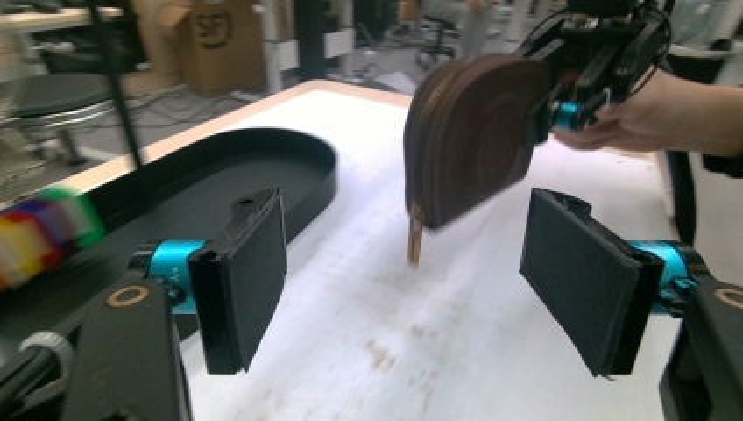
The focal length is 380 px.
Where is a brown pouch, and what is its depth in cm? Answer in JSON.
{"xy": [479, 116], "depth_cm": 20.0}
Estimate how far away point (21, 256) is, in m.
0.240
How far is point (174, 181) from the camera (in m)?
0.372
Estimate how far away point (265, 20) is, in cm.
206.3
